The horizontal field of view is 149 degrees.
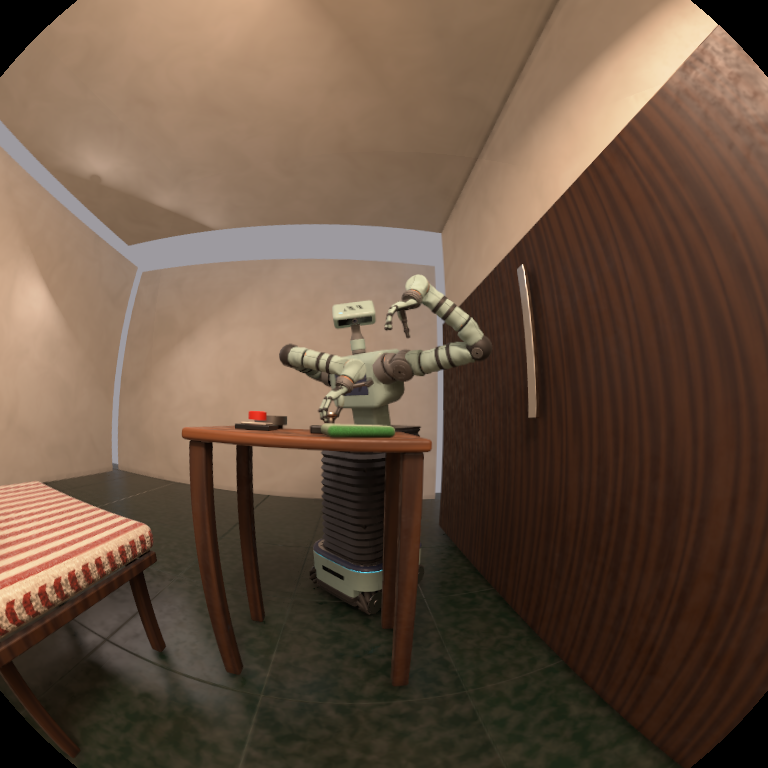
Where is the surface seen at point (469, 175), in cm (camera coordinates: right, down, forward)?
(63.2, -154.2, 175.0)

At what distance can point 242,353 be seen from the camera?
2.951 m

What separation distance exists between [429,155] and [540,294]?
1.401 m

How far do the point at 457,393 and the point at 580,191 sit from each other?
1442 millimetres

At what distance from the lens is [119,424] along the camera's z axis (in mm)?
2663

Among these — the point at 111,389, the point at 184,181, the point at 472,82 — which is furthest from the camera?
the point at 111,389

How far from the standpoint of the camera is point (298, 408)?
2.949m

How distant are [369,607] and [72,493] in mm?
2707

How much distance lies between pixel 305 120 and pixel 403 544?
2.172m

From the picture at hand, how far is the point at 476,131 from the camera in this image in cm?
132.6

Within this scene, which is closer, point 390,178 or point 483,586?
point 483,586

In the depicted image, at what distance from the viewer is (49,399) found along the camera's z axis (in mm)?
1520

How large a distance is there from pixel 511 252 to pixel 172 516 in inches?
110.15

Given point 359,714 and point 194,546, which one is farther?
point 194,546

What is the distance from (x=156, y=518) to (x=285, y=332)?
7.263ft

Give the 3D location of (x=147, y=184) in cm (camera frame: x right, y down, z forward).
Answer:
(-194.0, -163.7, 147.4)

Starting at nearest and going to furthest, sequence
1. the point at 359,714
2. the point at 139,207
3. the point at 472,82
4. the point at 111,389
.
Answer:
the point at 359,714
the point at 472,82
the point at 139,207
the point at 111,389

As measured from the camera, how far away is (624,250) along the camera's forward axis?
547 millimetres

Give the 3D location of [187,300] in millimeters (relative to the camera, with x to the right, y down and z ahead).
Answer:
(-2383, -1013, 2946)

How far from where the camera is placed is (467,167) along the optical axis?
1671 mm

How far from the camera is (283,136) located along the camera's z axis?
1380 millimetres

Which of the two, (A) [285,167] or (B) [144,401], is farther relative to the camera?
(B) [144,401]

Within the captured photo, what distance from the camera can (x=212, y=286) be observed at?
2999 millimetres
